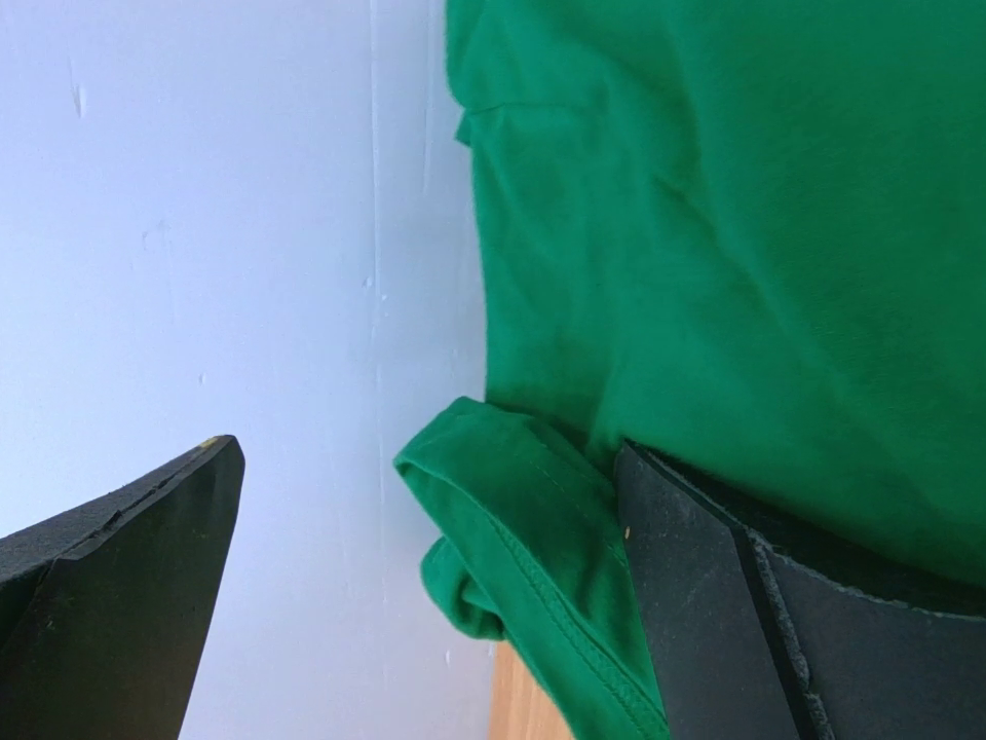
Quick one: lateral offset from the jaws to the green cloth at [881, 104]? No need to be exact.
Answer: Right by 2 inches.
